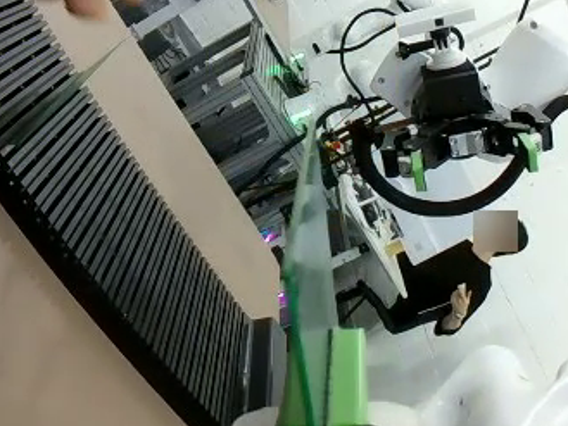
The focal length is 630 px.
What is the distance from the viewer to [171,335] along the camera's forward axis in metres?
0.497

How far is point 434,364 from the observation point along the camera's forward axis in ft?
12.409

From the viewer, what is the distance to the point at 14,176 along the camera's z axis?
390 mm

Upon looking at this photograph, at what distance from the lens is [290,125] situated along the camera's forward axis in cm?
238.3

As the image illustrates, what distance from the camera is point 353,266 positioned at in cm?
282.1

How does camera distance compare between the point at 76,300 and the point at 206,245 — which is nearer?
the point at 76,300

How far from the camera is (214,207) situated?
2.549 ft

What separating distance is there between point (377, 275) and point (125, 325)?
2.441m

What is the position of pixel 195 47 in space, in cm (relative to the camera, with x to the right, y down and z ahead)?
(-44.4, -82.3, 302.9)

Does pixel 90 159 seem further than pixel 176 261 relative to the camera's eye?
No

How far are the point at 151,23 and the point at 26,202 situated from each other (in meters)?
1.947

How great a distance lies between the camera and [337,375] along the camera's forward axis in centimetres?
13.9

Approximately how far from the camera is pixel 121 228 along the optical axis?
499mm

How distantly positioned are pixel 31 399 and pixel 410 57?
18.52 inches

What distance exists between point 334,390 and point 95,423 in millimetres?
302

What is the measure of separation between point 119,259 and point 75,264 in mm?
56

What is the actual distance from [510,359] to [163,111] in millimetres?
583

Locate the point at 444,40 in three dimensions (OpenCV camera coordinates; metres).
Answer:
(0.157, -0.169, 0.583)

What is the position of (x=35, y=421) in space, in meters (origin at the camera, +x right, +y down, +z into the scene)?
(-0.146, 0.123, 0.334)

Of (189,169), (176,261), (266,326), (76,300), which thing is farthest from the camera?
(189,169)

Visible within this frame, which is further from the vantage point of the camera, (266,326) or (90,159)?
(266,326)

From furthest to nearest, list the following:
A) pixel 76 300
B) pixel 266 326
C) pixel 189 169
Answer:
1. pixel 189 169
2. pixel 266 326
3. pixel 76 300

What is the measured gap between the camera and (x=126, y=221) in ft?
1.687
